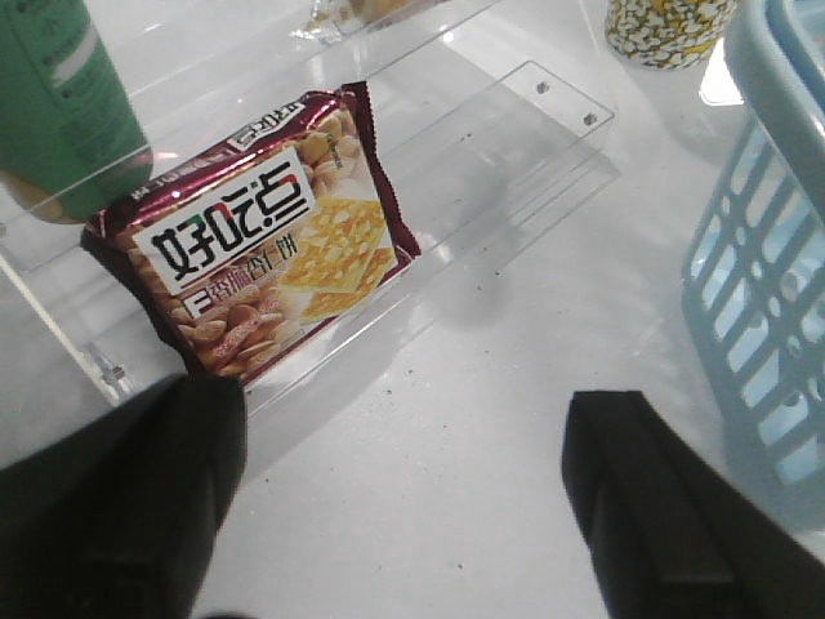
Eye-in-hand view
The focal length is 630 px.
> With the camera at the origin and axes x right, y down, z forward, what are the coordinates of the green bottle in centimetres?
(-13.7, -6.2, 25.4)
> Estimate the offset from the camera to the cracker packet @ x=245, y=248 in centimetres, expressed along x right, y down, z forward.
(-7.8, -1.5, 29.5)
